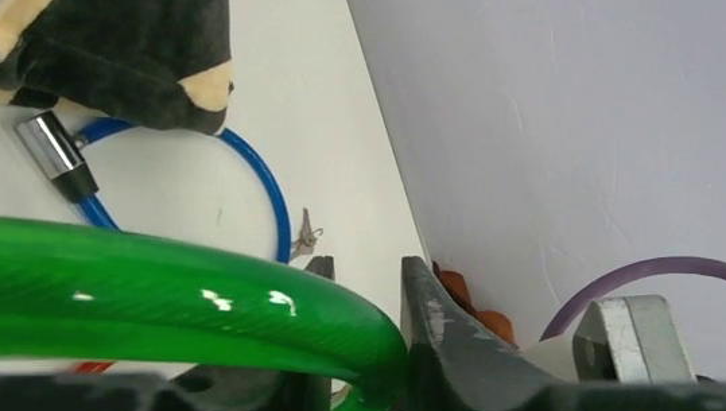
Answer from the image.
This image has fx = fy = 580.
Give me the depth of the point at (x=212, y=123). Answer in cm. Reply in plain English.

The distance between the lens and the point at (x=212, y=123) is 46.0 cm.

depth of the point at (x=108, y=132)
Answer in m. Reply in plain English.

The point at (x=108, y=132) is at a depth of 0.426 m.

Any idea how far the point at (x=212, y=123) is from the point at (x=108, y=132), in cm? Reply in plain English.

The point at (x=108, y=132) lies at a distance from the point at (x=212, y=123) of about 7.6 cm.

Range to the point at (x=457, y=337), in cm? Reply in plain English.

The estimated depth of the point at (x=457, y=337) from the camera is 9.2 cm.

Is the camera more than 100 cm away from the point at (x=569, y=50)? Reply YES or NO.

NO

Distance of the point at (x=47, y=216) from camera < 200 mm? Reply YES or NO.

NO

